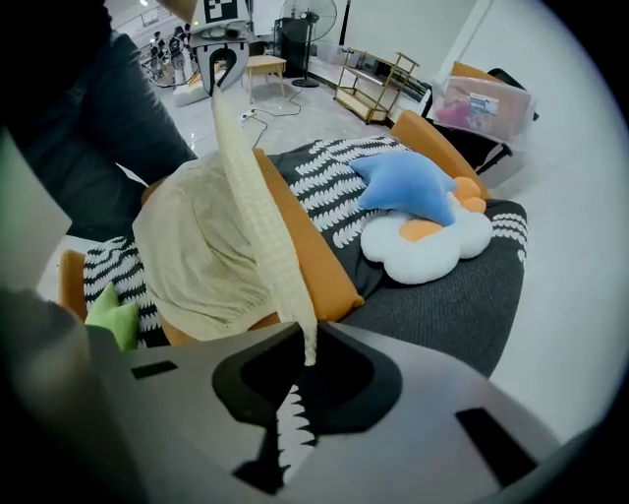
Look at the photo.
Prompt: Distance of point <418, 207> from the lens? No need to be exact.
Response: 329 mm

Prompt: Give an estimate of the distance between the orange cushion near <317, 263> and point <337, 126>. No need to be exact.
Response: 1537 mm

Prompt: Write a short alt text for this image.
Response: Wrist-camera view of a gripper holding pale fabric over a couch with colourful plush pillows.

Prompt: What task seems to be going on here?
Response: Two grippers seem to be stretching out or folding a piece of pale fabric over the couch.

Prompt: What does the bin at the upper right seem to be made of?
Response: It looks like clear plastic.

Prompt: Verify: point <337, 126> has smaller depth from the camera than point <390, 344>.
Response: no

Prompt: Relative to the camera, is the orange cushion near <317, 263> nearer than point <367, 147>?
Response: yes

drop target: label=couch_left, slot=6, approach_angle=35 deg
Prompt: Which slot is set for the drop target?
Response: The drop target is set to slot 6.

